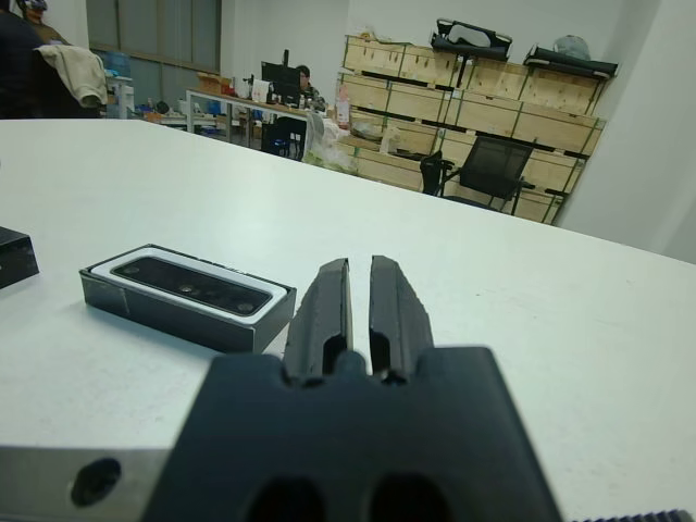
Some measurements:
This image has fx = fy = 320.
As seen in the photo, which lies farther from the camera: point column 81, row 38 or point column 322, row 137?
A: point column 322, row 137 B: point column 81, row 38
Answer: B: point column 81, row 38
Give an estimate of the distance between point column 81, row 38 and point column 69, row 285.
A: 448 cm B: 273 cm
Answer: A: 448 cm
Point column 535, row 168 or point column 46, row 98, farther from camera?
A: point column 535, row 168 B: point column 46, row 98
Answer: A: point column 535, row 168
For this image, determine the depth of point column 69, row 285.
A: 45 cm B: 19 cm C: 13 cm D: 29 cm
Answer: B: 19 cm
